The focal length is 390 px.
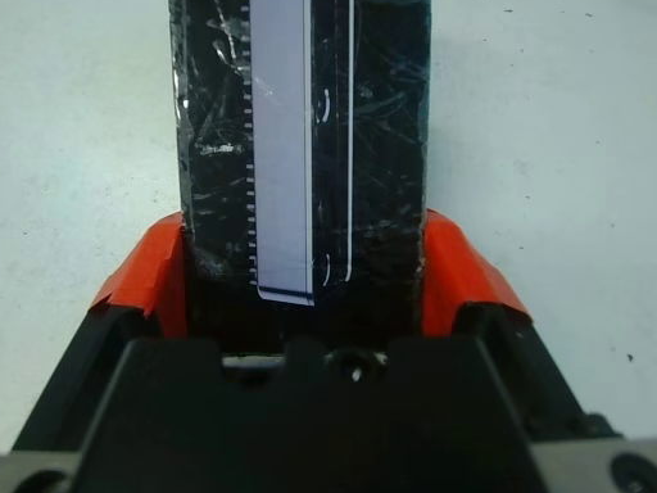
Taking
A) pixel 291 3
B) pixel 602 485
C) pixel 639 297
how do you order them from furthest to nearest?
pixel 639 297 > pixel 291 3 > pixel 602 485

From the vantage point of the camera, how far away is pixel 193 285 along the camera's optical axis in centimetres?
10.3

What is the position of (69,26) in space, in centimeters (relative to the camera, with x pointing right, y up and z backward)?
(-13.6, 11.6, -19.6)

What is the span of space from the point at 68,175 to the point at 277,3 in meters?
0.12

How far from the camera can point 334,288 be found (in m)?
0.10

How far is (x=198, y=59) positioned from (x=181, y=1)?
0.047 ft

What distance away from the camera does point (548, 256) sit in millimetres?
151

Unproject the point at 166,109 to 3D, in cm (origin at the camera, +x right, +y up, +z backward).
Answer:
(-7.4, 6.3, -17.3)

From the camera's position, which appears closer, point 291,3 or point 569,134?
point 291,3

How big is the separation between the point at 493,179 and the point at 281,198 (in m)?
0.10

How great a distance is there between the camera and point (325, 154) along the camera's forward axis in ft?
0.32

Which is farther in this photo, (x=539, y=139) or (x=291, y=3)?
(x=539, y=139)

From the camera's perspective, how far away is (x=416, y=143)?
0.10m

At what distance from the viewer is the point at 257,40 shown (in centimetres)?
9.5

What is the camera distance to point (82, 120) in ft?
0.56

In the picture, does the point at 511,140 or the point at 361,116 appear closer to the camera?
the point at 361,116

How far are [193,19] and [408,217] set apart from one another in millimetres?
73

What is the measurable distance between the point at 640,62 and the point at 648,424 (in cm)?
16.1

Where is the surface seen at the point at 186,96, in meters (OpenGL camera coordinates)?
(-0.036, 0.038, -0.097)

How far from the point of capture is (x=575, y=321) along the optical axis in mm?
142

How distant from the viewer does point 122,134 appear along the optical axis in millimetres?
169

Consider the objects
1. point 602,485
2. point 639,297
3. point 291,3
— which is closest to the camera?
point 602,485
